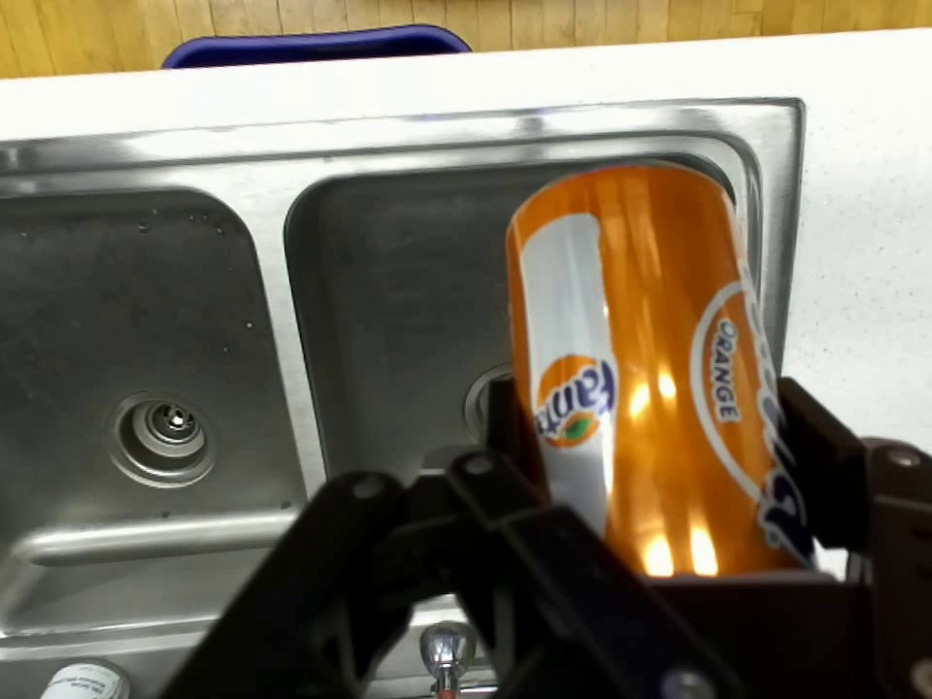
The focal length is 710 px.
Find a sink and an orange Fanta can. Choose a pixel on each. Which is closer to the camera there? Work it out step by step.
Sink: at (282, 292), depth ≈ 56.5 cm
Orange Fanta can: at (641, 320), depth ≈ 13.8 cm
Comparison: 13.8 < 56.5
Closer: orange Fanta can
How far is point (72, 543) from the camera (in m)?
0.765
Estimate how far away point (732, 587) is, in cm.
9.4
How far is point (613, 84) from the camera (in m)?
0.517
